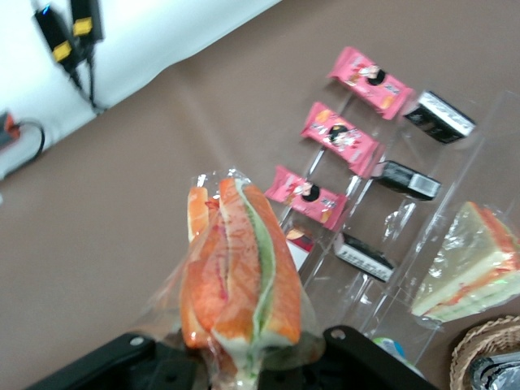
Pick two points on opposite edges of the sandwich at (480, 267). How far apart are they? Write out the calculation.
True size ≈ 12.3 cm
Endpoints: (454, 319), (503, 223)
Apparent size = √((503 - 454)² + (319 - 223)²) = 108 px
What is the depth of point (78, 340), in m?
0.604
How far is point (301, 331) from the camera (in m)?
0.096
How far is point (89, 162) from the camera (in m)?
0.598
